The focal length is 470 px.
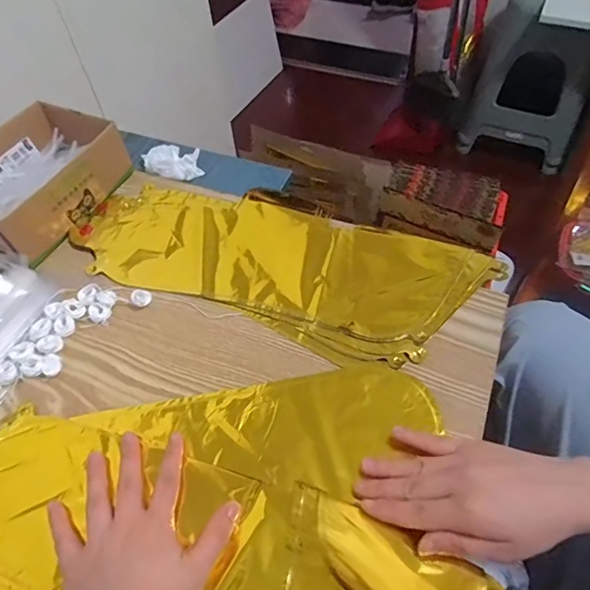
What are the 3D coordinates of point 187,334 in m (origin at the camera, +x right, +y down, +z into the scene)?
(-0.104, 0.038, 0.454)

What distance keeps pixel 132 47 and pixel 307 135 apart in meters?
1.093

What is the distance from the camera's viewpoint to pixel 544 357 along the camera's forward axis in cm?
42.1

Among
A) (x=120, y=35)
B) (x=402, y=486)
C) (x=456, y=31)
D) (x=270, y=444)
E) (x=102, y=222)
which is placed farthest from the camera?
(x=456, y=31)

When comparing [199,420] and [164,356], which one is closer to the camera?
[199,420]

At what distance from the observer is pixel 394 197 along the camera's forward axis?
0.774 meters

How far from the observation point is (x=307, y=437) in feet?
1.268

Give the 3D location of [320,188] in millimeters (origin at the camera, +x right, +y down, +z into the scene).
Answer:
(40, -167, 745)

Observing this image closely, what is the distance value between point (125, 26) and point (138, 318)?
1291 millimetres

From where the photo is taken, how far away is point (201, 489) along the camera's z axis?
0.362 metres

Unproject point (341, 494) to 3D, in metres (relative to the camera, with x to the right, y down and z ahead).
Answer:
(0.035, 0.150, 0.356)

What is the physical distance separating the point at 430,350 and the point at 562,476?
0.142 metres

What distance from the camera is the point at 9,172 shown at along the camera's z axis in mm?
567

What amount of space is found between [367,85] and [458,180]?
1366 mm

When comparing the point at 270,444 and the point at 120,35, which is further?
the point at 120,35

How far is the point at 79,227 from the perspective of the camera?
0.529m

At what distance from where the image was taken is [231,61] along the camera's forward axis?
2159 mm

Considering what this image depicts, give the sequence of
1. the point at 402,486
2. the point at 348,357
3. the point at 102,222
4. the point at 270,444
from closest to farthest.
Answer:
the point at 402,486 → the point at 270,444 → the point at 348,357 → the point at 102,222

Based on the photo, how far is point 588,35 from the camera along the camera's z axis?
137.3 centimetres

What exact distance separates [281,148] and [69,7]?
1.042 metres

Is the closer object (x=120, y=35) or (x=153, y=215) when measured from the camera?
(x=153, y=215)

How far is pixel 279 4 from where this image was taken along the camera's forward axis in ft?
8.356

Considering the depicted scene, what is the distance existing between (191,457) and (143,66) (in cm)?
145.4
